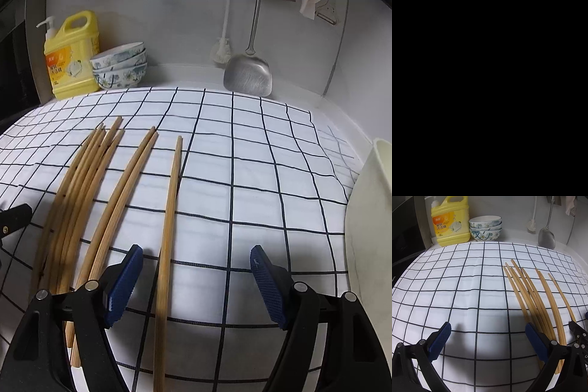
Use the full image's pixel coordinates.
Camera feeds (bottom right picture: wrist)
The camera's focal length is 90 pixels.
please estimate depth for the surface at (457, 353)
10.2 centimeters

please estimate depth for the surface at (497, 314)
14.2 centimeters

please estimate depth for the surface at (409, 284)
17.6 centimeters

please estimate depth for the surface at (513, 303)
15.5 centimeters

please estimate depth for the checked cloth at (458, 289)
17.2 centimeters

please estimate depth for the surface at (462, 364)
9.2 centimeters

